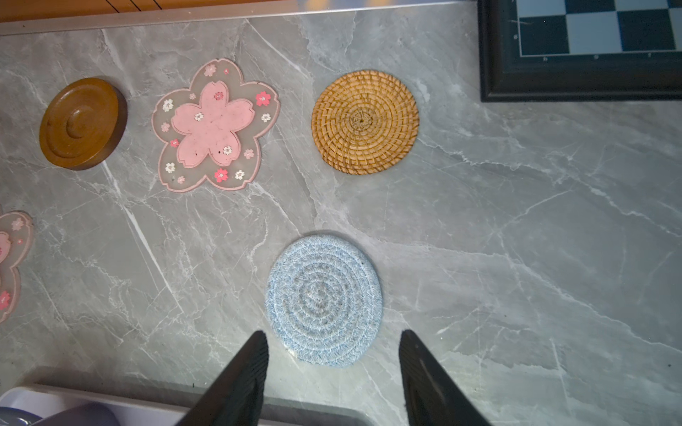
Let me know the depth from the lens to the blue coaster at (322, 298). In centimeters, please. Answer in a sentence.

Measured from the camera, the blue coaster at (322, 298) is 21.4 centimeters away.

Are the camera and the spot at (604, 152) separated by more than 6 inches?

yes

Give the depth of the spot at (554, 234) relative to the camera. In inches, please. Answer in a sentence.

The distance between the lens and the spot at (554, 234) is 8.0 inches.

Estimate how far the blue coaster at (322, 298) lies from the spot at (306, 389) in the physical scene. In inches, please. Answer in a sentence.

The spot at (306, 389) and the blue coaster at (322, 298) sit about 2.9 inches from each other.

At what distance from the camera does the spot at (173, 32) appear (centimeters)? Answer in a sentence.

Relative to the camera, the spot at (173, 32) sits at a depth of 30.7 centimeters.

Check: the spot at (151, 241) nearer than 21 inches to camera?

yes

